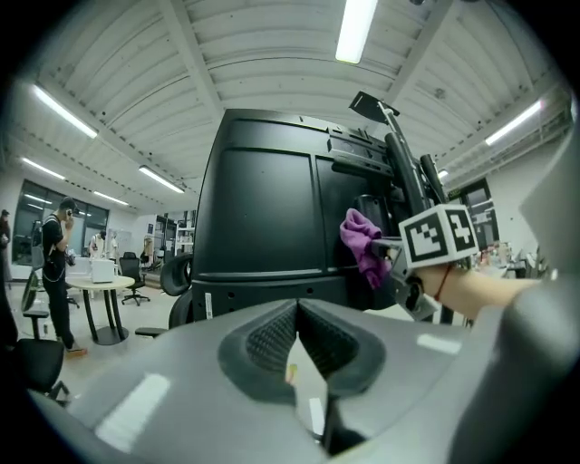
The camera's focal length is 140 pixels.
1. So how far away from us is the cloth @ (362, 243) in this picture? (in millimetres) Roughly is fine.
262
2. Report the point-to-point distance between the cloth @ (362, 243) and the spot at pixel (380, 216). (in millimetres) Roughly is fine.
141
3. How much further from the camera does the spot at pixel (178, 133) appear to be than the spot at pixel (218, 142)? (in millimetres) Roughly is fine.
1070
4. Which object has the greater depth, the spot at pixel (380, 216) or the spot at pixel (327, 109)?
spot at pixel (327, 109)
